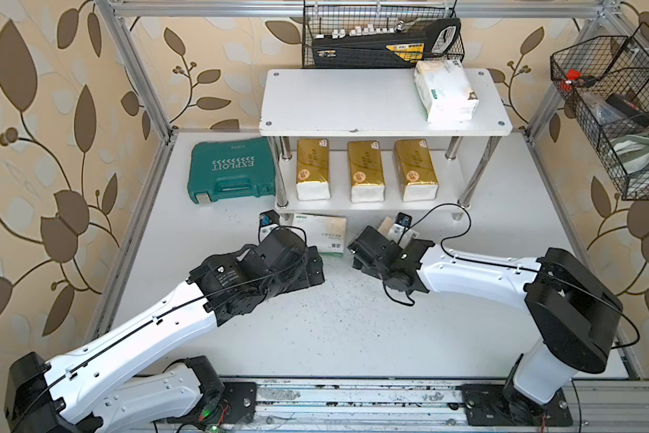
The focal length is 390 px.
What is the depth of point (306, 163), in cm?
97.1
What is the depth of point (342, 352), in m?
0.823
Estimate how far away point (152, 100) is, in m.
1.153
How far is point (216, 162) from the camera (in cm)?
108.7
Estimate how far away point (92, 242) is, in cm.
90.6
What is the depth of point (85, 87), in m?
0.878
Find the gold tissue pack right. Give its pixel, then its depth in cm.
(418, 179), 93.5 cm
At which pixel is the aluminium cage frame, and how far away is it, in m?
(127, 15), 0.966 m
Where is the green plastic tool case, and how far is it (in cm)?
(234, 168), 107.0 cm
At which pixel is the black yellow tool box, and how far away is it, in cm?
(397, 44), 81.9 cm
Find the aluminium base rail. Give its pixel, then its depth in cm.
(291, 418), 74.0 cm
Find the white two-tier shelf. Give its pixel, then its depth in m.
(342, 107), 0.796 m
